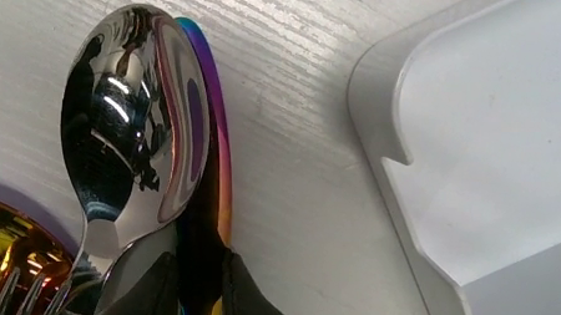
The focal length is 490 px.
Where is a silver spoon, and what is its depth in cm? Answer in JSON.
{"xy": [135, 111], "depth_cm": 11.0}
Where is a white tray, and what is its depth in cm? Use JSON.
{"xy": [486, 107], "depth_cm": 13.7}
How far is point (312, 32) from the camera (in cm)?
13.1
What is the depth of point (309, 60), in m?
0.134
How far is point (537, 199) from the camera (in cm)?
14.5
